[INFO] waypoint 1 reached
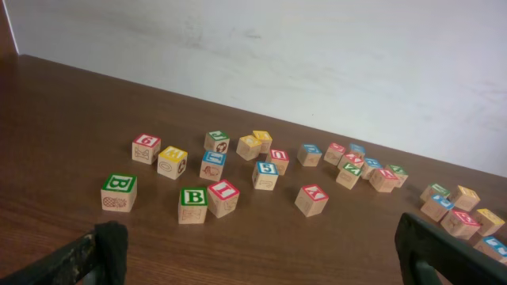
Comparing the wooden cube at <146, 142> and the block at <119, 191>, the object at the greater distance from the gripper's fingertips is the wooden cube.
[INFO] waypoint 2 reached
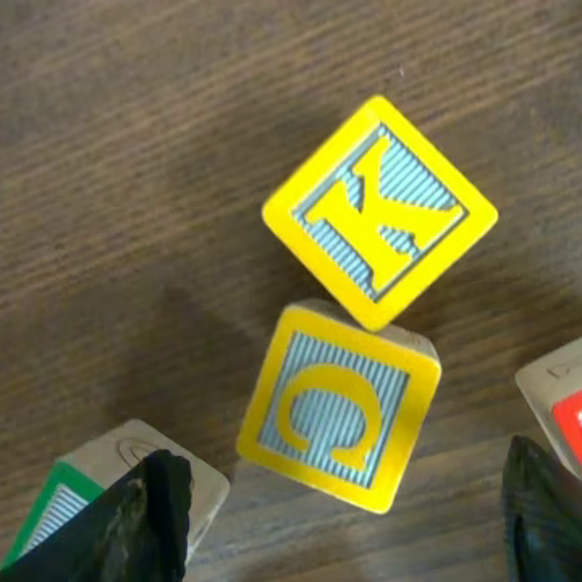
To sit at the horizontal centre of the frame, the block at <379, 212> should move left.
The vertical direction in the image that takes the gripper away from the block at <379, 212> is down.
